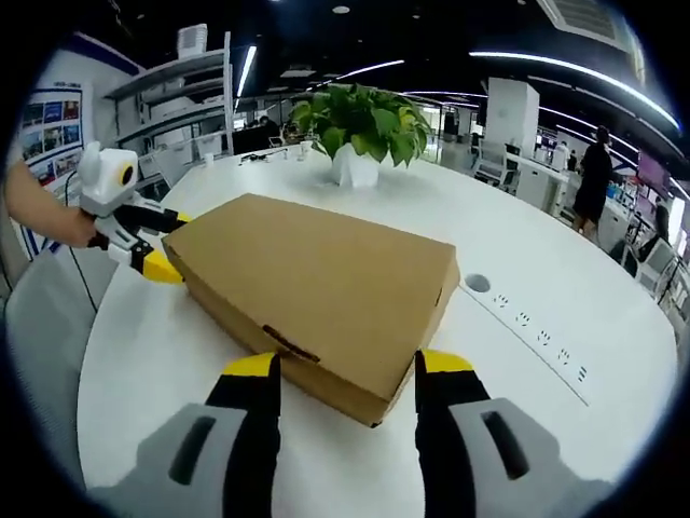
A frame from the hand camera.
(1) Depth estimate for the point at column 447, row 201, please. Answer in cm. Answer in JSON.
Solution: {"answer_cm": 54.9}
(2) How much distance lies between the point at column 447, row 201 and the point at column 412, row 221, point to point (cm)? Answer in JSON.
Solution: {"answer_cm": 19.0}
(3) For this photo, is the point at column 231, row 264 or the point at column 383, row 409 closer to the camera? Answer in JSON.
Solution: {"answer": "point at column 383, row 409"}
(4) distance from the point at column 383, row 409 to the point at column 345, row 237 (cm)? Answer in JSON.
Solution: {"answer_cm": 14.1}
(5) At what distance from the camera does the point at column 358, row 133 appear (cm)? Answer in JSON.
Solution: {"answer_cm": 48.1}
(6) At what distance from the camera does the point at column 439, row 271 appear (cm)? Answer in JSON.
Solution: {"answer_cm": 15.9}
(7) What's the camera depth reading for the point at column 345, row 237 (cm)? Answer in JSON.
Solution: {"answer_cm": 19.9}
(8) What distance is the point at column 412, row 221 from the camera at (cm)? Answer in JSON.
Solution: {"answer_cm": 44.2}
